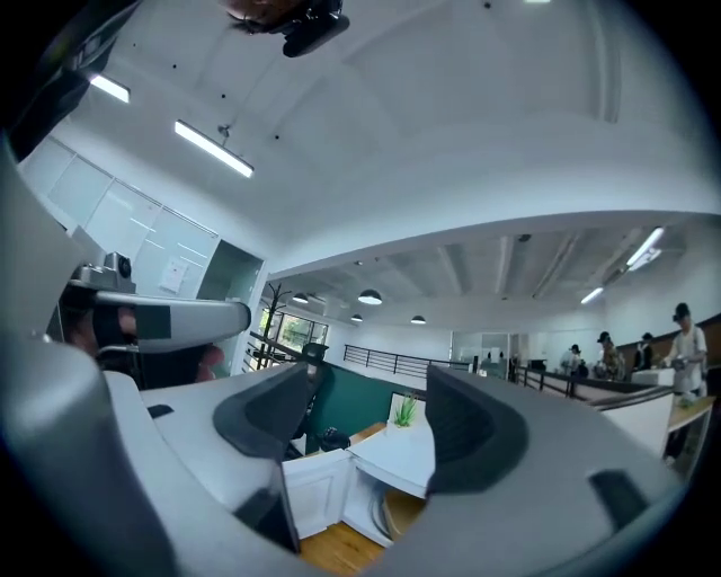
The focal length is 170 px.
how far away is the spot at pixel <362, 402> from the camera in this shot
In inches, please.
Depth: 40.1 inches.
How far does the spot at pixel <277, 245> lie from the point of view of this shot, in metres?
Somewhere near 3.159 metres.
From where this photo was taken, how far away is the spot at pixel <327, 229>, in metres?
Close to 2.281 metres.
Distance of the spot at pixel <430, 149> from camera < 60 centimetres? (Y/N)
N
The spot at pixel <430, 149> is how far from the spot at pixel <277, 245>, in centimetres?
They're about 304.4 centimetres apart.
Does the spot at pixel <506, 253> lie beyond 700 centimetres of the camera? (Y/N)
N
